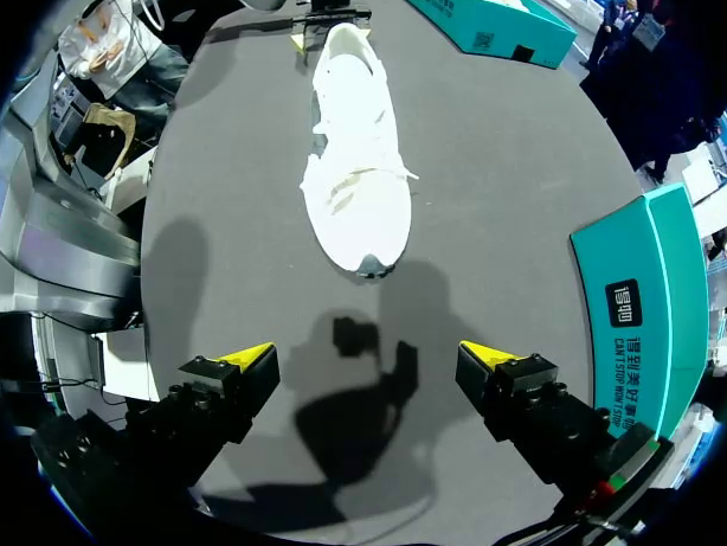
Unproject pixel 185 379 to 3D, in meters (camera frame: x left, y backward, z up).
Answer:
(0.061, -0.065, -0.038)

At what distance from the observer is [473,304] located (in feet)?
0.816

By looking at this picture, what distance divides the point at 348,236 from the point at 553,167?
0.328 meters

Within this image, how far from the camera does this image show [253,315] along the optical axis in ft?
0.836

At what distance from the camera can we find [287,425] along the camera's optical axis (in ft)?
0.765

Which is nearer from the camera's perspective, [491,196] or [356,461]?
[356,461]

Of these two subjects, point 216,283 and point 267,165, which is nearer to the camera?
point 216,283

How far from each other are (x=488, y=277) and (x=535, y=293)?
6.9 cm

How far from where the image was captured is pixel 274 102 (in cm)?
30.7

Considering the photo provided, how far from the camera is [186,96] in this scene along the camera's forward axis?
33.1cm

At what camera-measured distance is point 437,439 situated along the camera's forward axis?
0.225 meters

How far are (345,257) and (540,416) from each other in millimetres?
202

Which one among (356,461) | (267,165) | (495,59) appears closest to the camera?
(356,461)

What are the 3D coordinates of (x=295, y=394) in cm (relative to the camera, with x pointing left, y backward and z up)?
(7.3, -23.9, -13.1)

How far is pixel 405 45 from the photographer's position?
1.077 feet

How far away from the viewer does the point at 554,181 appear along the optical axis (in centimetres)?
27.0

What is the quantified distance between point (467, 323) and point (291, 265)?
7.74 inches

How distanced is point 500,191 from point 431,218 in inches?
4.12

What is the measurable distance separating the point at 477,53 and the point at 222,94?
511 millimetres

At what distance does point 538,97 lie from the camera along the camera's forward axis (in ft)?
0.986

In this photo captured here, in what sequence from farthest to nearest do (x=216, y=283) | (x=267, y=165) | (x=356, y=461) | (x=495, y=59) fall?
(x=495, y=59), (x=267, y=165), (x=216, y=283), (x=356, y=461)

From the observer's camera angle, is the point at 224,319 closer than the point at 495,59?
Yes

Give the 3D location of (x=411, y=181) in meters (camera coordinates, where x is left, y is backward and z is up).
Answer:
(-0.056, -0.275, 0.106)
